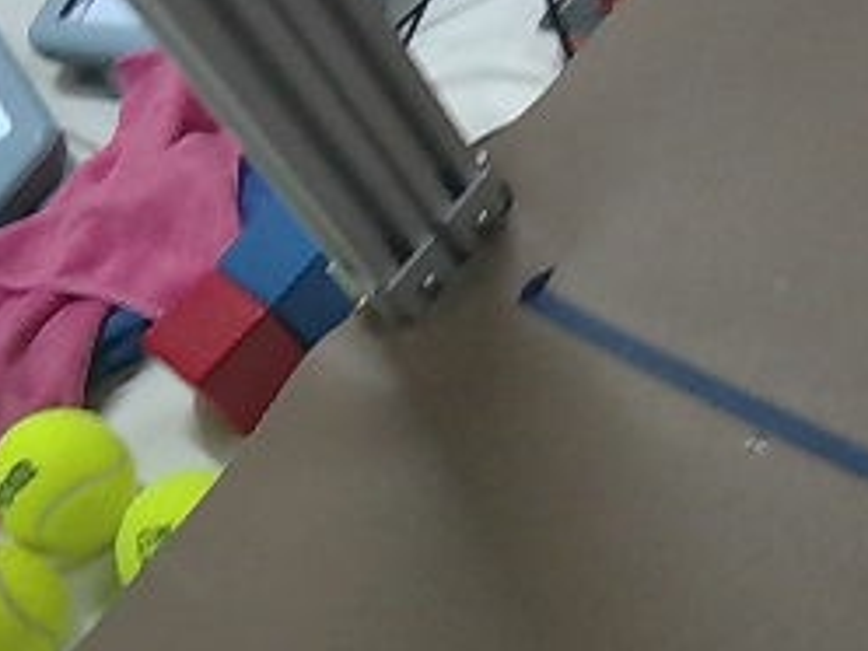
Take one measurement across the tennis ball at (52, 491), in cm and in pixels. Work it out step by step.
True size: about 6.6 cm
Edges: (26, 545), (91, 414)
Apparent size = sqrt((91 - 26)^2 + (545 - 414)^2) = 146 px
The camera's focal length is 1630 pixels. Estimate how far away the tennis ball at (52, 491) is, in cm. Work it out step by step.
Distance = focal length * true size / apparent size = 1630 * 6.6 / 146 = 73.7 cm
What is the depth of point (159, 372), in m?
0.785
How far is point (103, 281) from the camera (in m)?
0.810
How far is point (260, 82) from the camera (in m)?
0.508
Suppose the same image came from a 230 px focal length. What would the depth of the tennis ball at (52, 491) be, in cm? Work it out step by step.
Distance = focal length * true size / apparent size = 230 * 6.6 / 146 = 10.4 cm
